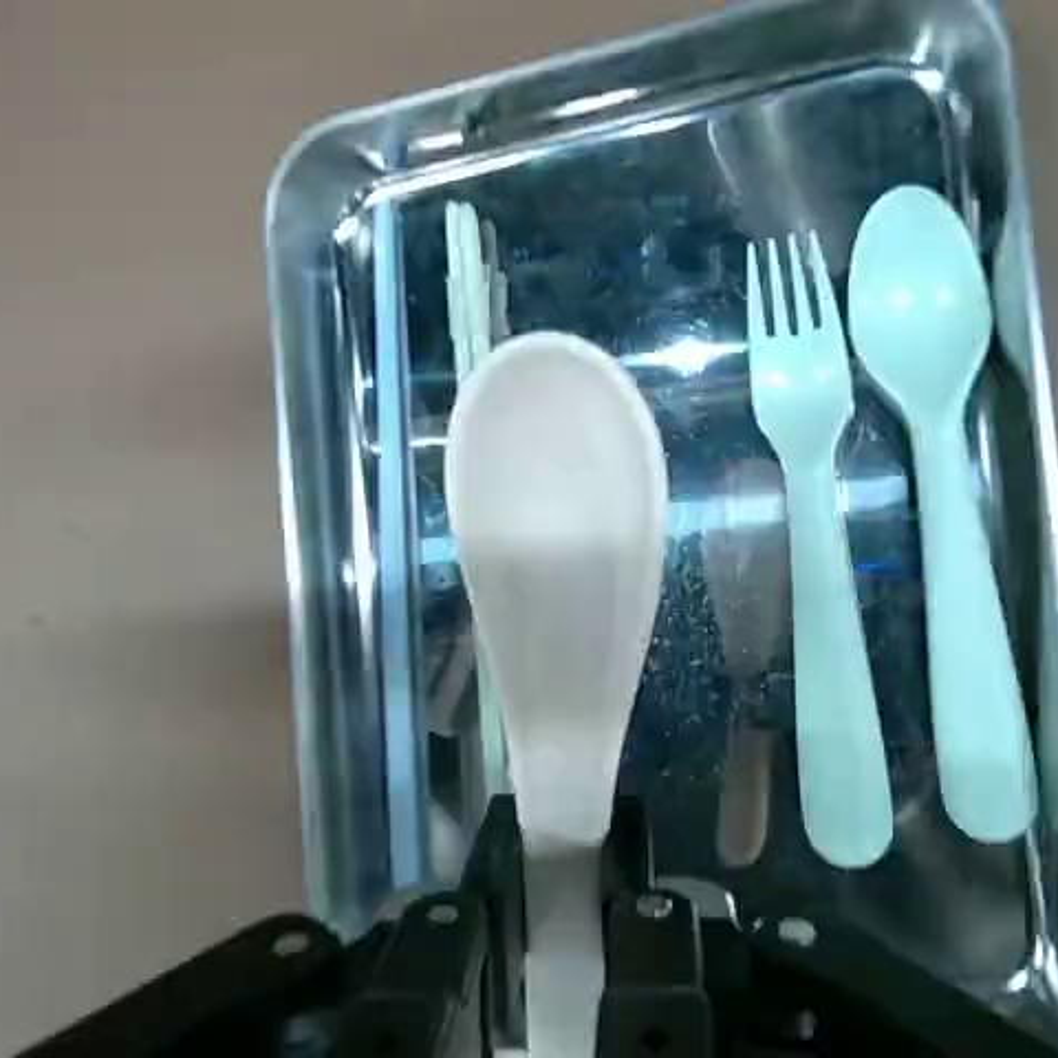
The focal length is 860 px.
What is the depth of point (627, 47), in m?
0.22
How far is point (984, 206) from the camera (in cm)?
20.7
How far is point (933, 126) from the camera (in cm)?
21.5
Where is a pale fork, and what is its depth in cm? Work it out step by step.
Pixel: (818, 596)
Endpoints: (788, 237), (846, 867)
Size in pixels = sqrt((846 - 788)**2 + (867 - 237)**2) = 633 px
Real size ~ 16.3 cm
Distance from the camera = focal length * real size / size in pixels = 860 * 16.3 / 633 = 22.1 cm
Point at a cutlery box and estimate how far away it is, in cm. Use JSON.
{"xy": [314, 552], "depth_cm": 25.0}
